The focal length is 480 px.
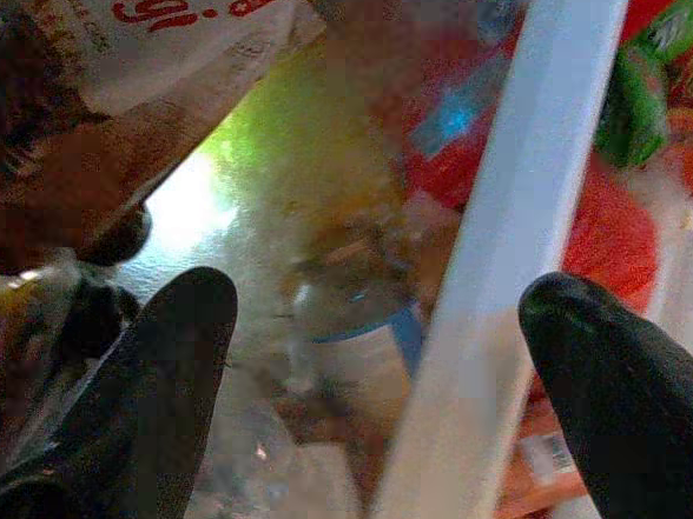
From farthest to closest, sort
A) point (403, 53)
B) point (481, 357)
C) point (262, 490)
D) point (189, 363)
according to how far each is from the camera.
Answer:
point (403, 53)
point (262, 490)
point (481, 357)
point (189, 363)

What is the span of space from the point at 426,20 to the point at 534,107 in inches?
7.62

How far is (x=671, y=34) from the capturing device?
0.934 ft

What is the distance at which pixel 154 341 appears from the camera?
7.1cm

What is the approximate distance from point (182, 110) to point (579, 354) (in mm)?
245

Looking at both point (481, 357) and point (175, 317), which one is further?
point (481, 357)

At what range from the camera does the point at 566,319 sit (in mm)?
84

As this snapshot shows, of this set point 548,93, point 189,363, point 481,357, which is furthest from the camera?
point 548,93

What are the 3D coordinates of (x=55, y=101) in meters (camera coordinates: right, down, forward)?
(-0.142, -0.077, 0.236)

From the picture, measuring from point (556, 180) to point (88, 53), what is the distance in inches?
8.70

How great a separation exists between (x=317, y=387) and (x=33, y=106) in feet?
0.711

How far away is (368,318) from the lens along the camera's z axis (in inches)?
11.42

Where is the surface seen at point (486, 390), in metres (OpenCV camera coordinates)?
(0.034, 0.031, 0.115)

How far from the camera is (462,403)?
0.382 feet

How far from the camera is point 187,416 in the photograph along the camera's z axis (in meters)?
0.074

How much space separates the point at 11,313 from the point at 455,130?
0.962ft

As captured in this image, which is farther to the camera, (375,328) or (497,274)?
(375,328)

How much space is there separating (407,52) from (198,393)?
0.288 metres

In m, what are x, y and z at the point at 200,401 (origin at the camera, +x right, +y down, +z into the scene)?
(-0.024, 0.024, 0.079)

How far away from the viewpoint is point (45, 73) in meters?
0.234

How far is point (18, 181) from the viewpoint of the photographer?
0.814 feet

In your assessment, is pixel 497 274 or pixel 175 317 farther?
pixel 497 274

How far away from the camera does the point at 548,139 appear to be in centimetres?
14.3
